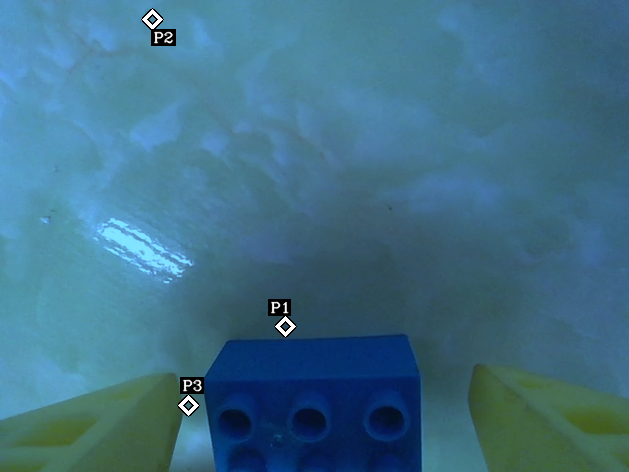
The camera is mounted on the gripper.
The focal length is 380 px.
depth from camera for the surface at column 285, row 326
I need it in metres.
0.101 meters
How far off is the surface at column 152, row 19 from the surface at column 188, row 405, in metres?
0.100 meters
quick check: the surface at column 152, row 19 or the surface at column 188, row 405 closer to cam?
the surface at column 152, row 19
